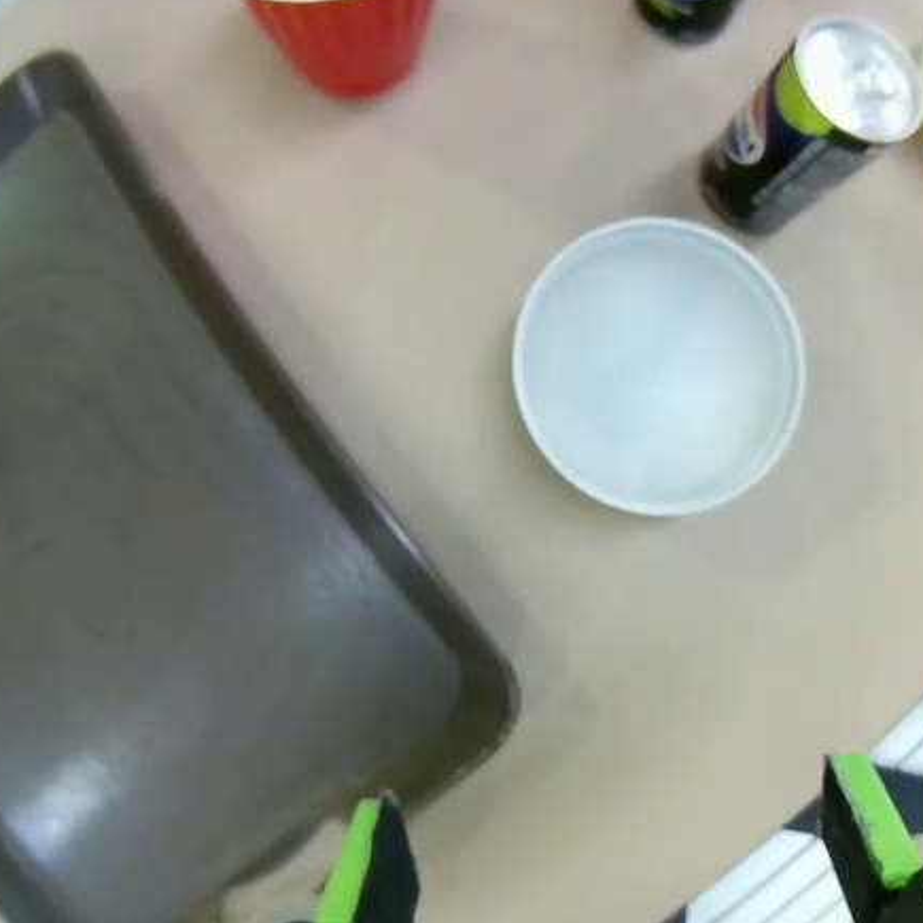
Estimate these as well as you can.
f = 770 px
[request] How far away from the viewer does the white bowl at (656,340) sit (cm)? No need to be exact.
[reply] About 30 cm.
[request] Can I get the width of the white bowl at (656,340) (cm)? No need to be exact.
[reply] About 12 cm.
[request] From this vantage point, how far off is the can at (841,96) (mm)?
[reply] About 198 mm.
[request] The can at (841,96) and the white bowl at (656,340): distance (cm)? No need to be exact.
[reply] About 13 cm.
